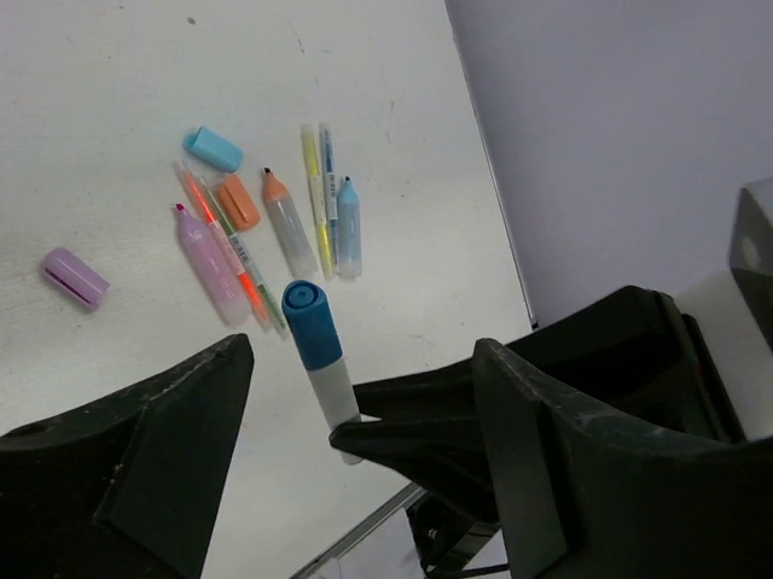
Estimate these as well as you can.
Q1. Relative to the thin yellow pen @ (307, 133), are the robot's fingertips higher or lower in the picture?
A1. lower

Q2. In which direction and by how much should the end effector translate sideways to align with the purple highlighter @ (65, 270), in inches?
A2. left by 7.8 inches

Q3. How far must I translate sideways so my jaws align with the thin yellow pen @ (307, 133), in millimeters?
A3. left by 67 millimeters

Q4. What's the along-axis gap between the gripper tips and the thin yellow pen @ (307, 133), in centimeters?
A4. approximately 33.8 centimeters

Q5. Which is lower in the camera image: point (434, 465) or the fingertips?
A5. point (434, 465)

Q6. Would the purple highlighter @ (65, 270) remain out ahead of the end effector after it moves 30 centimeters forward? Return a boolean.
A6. false

